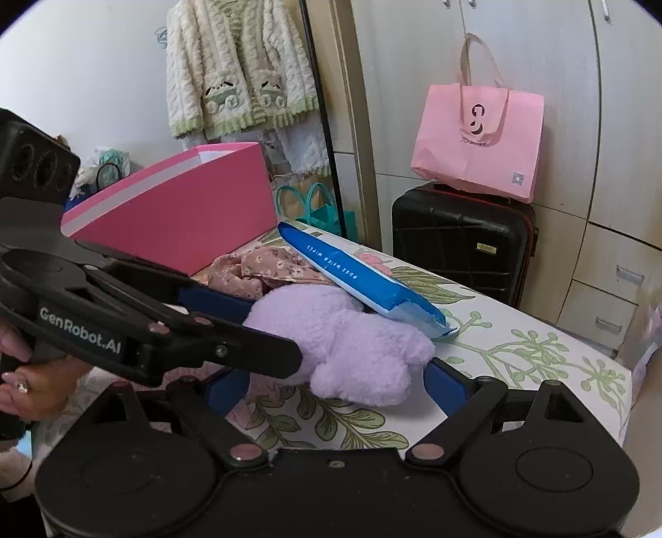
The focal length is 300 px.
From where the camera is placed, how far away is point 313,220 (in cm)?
106.3

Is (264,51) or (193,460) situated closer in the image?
(193,460)

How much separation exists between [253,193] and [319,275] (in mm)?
201

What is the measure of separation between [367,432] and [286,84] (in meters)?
1.161

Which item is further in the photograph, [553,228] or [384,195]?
[384,195]

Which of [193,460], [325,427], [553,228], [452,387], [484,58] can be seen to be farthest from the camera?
[553,228]

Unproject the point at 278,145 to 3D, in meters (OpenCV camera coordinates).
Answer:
(-0.268, -0.701, 1.322)

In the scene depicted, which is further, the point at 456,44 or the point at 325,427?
the point at 456,44

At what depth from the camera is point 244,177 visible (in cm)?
31.7

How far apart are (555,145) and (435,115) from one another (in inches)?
12.50

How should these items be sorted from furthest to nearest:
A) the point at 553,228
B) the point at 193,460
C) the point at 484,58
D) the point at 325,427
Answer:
the point at 553,228 → the point at 484,58 → the point at 325,427 → the point at 193,460

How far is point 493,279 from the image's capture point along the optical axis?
25.46 inches

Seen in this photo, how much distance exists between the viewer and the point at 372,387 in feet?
0.406

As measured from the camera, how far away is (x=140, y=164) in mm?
1238

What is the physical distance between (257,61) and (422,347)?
115.5 cm

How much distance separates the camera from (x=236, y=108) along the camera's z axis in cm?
86.8

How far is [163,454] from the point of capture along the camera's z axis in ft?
0.166

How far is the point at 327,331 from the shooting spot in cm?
14.2

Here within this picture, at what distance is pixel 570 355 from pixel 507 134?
578 mm

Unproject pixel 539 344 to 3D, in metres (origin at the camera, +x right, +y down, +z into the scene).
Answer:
(0.145, 0.036, 0.183)

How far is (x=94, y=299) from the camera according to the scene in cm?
8.1

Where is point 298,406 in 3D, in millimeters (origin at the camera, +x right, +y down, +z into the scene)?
(-22, 67, 175)

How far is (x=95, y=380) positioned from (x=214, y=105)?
38.20 inches
